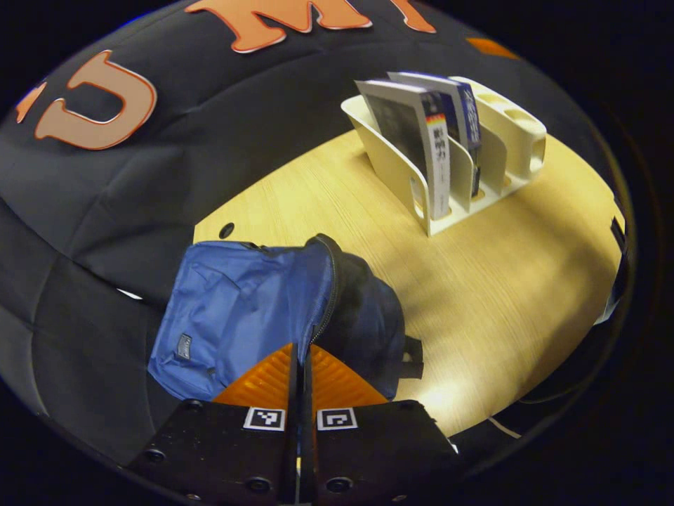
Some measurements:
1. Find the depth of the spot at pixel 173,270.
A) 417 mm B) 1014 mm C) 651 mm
C
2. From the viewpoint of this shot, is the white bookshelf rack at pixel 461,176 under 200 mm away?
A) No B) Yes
A
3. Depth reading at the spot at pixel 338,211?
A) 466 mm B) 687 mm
A
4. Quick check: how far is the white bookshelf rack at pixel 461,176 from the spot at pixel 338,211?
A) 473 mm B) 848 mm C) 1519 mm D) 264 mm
D
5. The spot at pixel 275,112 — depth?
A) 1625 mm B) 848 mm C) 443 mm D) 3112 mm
C
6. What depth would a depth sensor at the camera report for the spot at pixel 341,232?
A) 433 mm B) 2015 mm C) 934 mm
A
